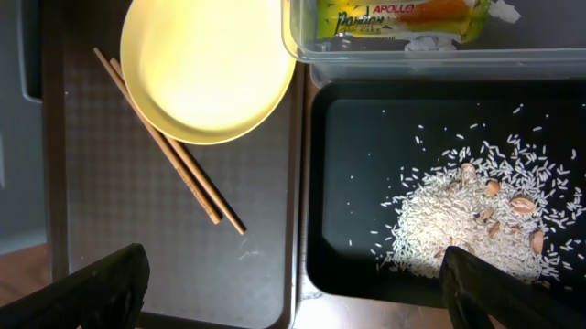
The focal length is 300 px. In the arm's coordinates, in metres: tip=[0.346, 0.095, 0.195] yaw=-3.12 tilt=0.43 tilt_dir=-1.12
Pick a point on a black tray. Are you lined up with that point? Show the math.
Black tray: at (367, 183)
Where the gripper would land: (329, 189)
Error right in the image ≈ 0.036 m
Error up in the image ≈ 0.008 m
Image right, in the arm's axes = (cos(yaw), sin(yaw)) = (cos(-3.12), sin(-3.12)) = (-1.000, -0.022)
Image up, in the arm's axes = (-sin(yaw), cos(yaw)) = (0.022, -1.000)
Move = error right × image right + error up × image up = 0.036 × (-1.000, -0.022) + 0.008 × (0.022, -1.000) = (-0.036, -0.009) m
Goal = tip + move = (0.346, 0.095) + (-0.036, -0.009) = (0.310, 0.086) m
Distance to move = √((-0.036)² + (-0.009)²) = 0.037 m
Lined up (within 0.02 m)? 0.037 ≥ 0.02, so no
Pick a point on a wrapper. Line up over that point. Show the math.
Wrapper: at (398, 18)
Where the gripper would land: (329, 189)
Error right in the image ≈ 0.058 m
Error up in the image ≈ 0.153 m
Image right, in the arm's axes = (cos(yaw), sin(yaw)) = (cos(-3.12), sin(-3.12)) = (-1.000, -0.022)
Image up, in the arm's axes = (-sin(yaw), cos(yaw)) = (0.022, -1.000)
Move = error right × image right + error up × image up = 0.058 × (-1.000, -0.022) + 0.153 × (0.022, -1.000) = (-0.055, -0.154) m
Goal = tip + move = (0.346, 0.095) + (-0.055, -0.154) = (0.291, -0.059) m
Distance to move = √((-0.055)² + (-0.154)²) = 0.164 m
Lined up to begin with (within 0.02 m)? 0.164 ≥ 0.02, so no
